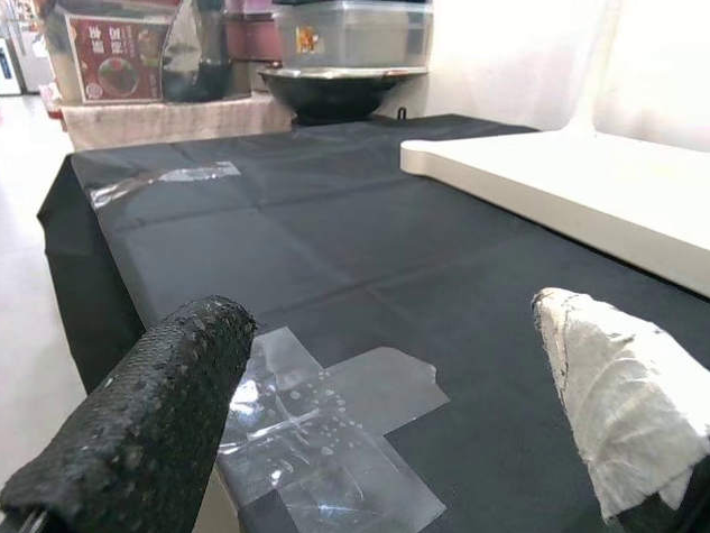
Query: In this picture, how far from the camera is pixel (x=83, y=415) (cm)?
Result: Close to 6.2 cm.
Query: distance camera pixel (x=213, y=109)
I need it in cm.
Result: Approximately 117.0 cm.
Query: From the viewpoint of this shot, is pixel (x=241, y=514) under 44 cm away? Write 1 for yes and 0 for no.
Result: 1
Query: Can you see whether pixel (x=193, y=461) or pixel (x=436, y=283) is farther from the camera?
Result: I'd go with pixel (x=436, y=283).
Query: I wonder if pixel (x=522, y=378) is further away from the camera than pixel (x=334, y=468). Write 1 for yes and 0 for no.
Result: 1
